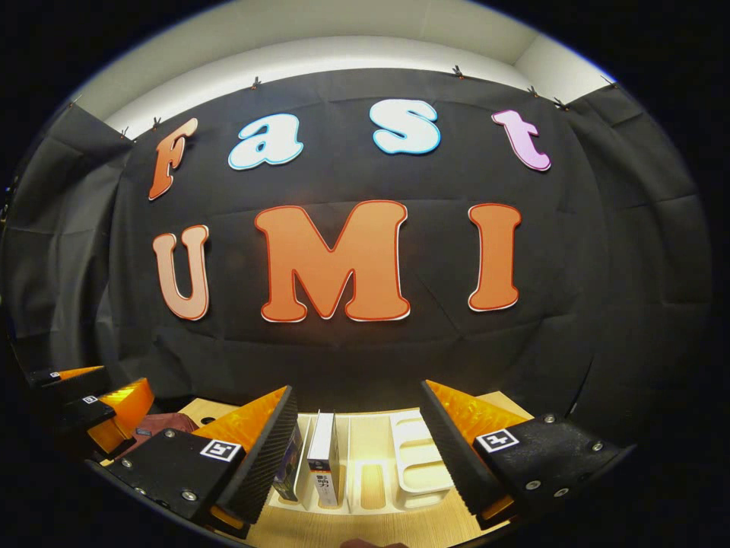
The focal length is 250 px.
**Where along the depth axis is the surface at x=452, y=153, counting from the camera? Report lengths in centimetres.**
Around 53.9 centimetres

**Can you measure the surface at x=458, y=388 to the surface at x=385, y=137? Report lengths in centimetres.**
Around 81.9 centimetres

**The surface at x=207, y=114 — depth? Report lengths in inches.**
Around 21.5 inches

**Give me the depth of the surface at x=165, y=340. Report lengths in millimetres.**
Around 604 millimetres

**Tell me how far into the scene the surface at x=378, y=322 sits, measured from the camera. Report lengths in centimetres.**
Around 56.5 centimetres

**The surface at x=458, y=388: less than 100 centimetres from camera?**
Yep

